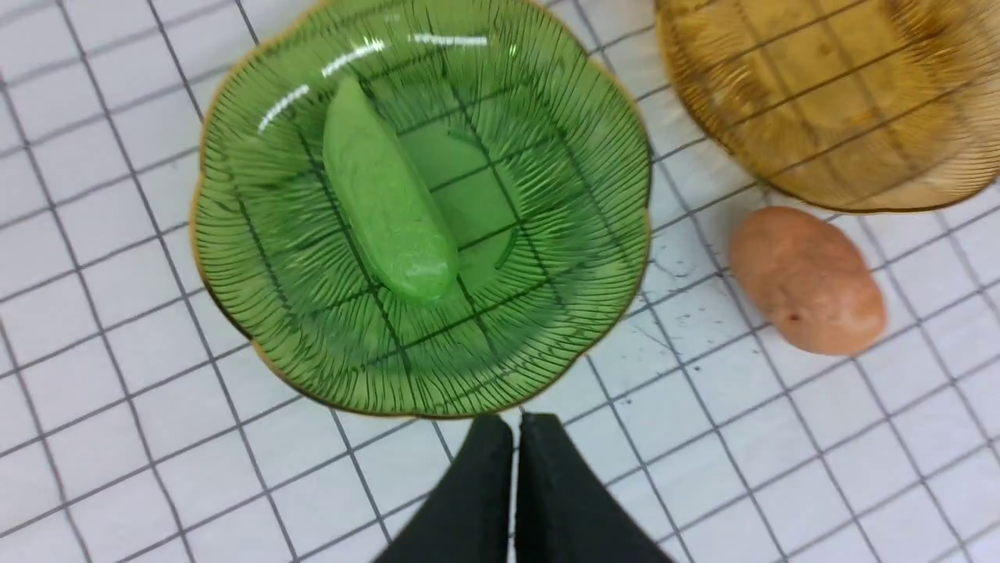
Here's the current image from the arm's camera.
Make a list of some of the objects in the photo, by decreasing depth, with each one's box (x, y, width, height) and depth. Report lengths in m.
1. amber glass bowl: [657, 0, 343, 213], 0.455 m
2. green glass bowl: [191, 0, 459, 417], 0.429 m
3. green cucumber: [323, 77, 135, 225], 0.369 m
4. brown potato: [730, 207, 157, 148], 0.368 m

